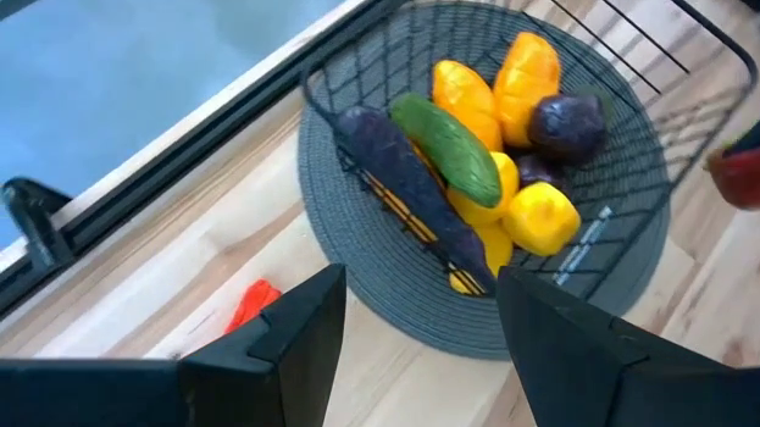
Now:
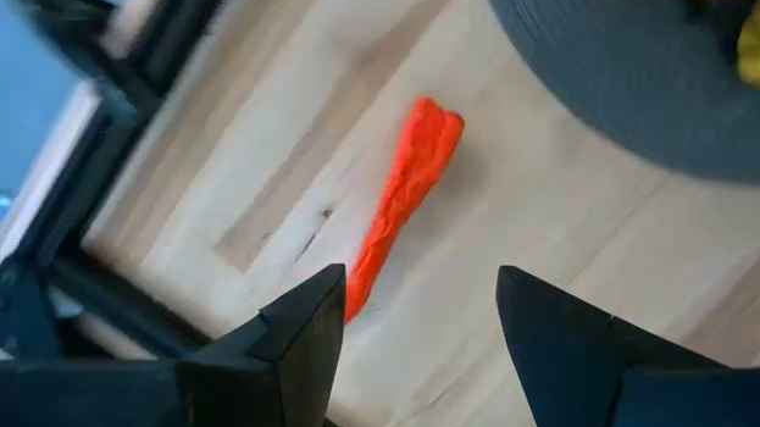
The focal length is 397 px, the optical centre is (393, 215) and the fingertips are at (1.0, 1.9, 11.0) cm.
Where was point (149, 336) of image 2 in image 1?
out of view
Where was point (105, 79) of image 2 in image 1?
[38, 240]
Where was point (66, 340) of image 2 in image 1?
out of view
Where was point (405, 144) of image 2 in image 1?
[242, 308]
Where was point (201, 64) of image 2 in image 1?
[116, 240]
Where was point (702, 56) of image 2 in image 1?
[434, 272]
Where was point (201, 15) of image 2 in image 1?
[128, 211]
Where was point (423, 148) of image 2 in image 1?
[253, 310]
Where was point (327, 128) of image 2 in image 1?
[192, 293]
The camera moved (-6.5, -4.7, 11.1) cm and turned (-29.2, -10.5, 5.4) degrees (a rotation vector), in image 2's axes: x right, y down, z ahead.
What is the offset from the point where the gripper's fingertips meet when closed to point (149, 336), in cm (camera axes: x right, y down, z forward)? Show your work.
Same point in image 1: out of view, so can't triangulate
Estimated depth: about 23.9 cm
Right of the camera: about -14.9 cm
Down from the camera: about 7.3 cm
Offset = (right, down, depth) - fingertips = (-14.9, 7.3, 23.9) - (1.0, 1.9, 11.0) = (-15.9, 5.4, 12.9) cm
If I closed now, would that point be between the fingertips? no
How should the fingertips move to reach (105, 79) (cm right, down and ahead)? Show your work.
Same point in image 1: (38, 240)
Lens distortion: small, but there's too little parallax to triangulate reliably
Estimated depth: about 19.9 cm
Right of the camera: about -14.7 cm
Down from the camera: about -6.9 cm
Offset = (right, down, depth) - fingertips = (-14.7, -6.9, 19.9) - (1.0, 1.9, 11.0) = (-15.7, -8.8, 8.9) cm
If I closed now, would that point be between the fingertips? no
